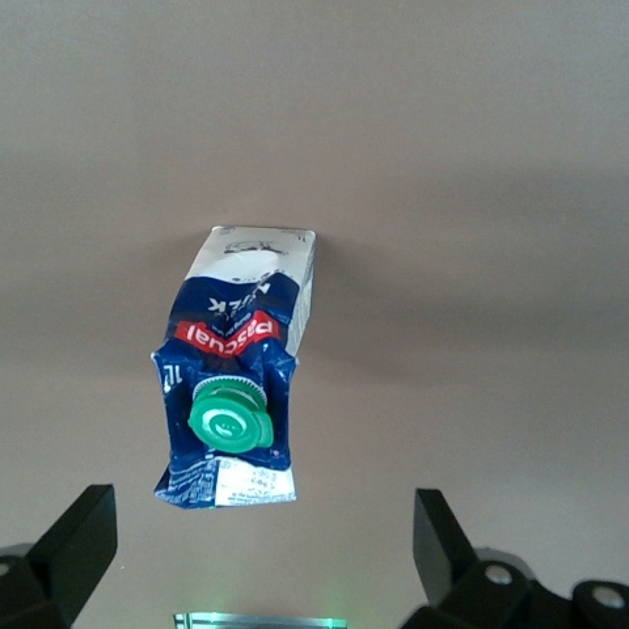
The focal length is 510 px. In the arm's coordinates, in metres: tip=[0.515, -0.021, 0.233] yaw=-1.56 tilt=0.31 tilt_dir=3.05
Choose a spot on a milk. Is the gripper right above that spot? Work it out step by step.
Milk: pixel (232, 395)
Where the gripper would land: (279, 410)
Gap right in the picture ≈ -0.018 m
Gap up in the picture ≈ 0.012 m
Picture right, in the arm's axes = (cos(yaw), sin(yaw)) = (cos(-1.56), sin(-1.56)) = (0.011, -1.000)
Picture up, in the arm's axes = (-sin(yaw), cos(yaw)) = (1.000, 0.011)
Move = gap right × picture right + gap up × picture up = -0.018 × (0.011, -1.000) + 0.012 × (1.000, 0.011) = (0.012, 0.018) m
New position = tip + move = (0.515, -0.021) + (0.012, 0.018) = (0.527, -0.003) m
Length of the move = √(0.012² + 0.018²) = 0.022 m
Lined up (within 0.02 m)? 0.022 ≥ 0.02, so no
